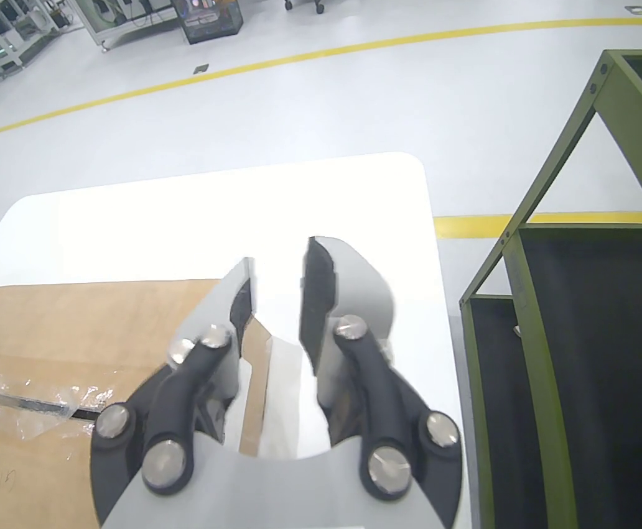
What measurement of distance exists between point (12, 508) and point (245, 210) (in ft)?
1.469

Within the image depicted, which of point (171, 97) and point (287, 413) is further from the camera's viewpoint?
point (171, 97)

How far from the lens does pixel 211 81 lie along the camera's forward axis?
1.996m

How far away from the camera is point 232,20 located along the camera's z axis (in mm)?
2272

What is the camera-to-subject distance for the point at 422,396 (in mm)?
341

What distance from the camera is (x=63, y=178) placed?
171.2 centimetres

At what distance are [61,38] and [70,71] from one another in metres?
1.625

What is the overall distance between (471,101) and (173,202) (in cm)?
156.1

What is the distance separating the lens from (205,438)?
60 millimetres

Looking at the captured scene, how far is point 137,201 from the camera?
56.9 cm

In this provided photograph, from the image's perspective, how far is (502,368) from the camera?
77.0 centimetres

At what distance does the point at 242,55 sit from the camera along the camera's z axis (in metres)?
2.126

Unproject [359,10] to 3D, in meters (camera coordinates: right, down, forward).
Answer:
(0.293, -1.903, 2.175)

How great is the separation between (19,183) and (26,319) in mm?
2490

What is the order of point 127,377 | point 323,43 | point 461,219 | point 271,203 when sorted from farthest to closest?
point 323,43 > point 461,219 > point 271,203 > point 127,377

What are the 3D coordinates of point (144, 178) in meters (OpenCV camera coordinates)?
(-1.011, -0.489, 1.568)

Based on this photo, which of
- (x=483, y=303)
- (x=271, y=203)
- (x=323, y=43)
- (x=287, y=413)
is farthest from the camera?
(x=323, y=43)

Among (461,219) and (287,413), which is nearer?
(287,413)

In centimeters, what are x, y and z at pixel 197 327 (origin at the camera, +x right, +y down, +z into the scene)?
(-3.8, 1.9, 8.6)

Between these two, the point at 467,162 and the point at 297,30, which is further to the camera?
the point at 297,30

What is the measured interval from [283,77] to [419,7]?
1148mm

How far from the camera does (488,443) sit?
0.698m

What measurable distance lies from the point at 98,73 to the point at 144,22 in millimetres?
672
